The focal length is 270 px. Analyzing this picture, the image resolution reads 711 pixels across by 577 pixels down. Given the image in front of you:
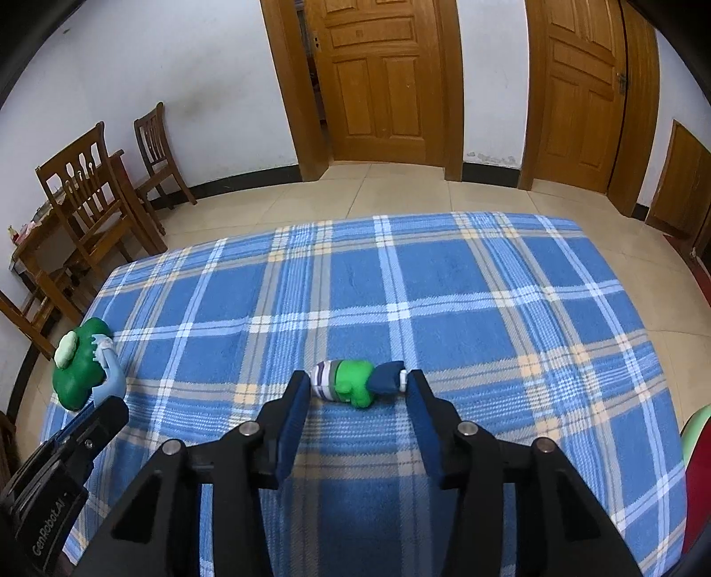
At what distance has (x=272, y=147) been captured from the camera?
146.0cm

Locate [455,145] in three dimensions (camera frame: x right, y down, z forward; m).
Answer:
(0.541, -0.892, 1.229)

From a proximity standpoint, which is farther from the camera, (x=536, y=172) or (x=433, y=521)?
(x=536, y=172)

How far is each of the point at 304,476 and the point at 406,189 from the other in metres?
1.488

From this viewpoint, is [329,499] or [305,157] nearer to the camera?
[329,499]

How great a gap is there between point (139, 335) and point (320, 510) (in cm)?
19.9

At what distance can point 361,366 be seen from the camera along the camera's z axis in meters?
0.118

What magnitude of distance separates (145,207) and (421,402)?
206.8 centimetres

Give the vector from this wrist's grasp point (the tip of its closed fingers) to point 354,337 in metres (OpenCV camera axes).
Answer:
(-0.002, -0.020, 0.021)

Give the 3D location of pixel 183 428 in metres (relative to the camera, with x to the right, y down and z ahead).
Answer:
(-0.100, 0.070, 0.124)

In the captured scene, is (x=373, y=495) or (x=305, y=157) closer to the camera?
(x=373, y=495)

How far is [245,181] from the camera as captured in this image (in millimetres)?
1678

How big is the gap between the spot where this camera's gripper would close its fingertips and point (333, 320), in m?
0.045

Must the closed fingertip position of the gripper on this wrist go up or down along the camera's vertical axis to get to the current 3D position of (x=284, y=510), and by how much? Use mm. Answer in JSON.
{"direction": "down", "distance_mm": 54}

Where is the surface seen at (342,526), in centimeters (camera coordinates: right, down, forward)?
(-0.6, 9.2, 8.8)

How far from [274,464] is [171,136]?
230.1cm

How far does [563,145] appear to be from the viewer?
3.721ft

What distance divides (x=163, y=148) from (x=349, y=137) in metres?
1.388

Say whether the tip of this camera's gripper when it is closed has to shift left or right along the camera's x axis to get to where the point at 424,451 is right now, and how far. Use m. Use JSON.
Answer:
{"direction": "right", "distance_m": 0.022}

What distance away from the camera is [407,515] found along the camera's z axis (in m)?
0.088

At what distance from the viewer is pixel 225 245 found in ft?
0.770

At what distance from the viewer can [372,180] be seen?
4.902ft

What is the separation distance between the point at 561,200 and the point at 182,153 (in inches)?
103.18

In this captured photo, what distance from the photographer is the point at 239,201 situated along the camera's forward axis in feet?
5.323

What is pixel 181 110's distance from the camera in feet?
3.991

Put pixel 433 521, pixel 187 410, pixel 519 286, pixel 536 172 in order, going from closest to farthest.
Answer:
pixel 433 521
pixel 187 410
pixel 519 286
pixel 536 172

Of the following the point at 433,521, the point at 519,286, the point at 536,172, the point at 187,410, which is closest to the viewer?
the point at 433,521
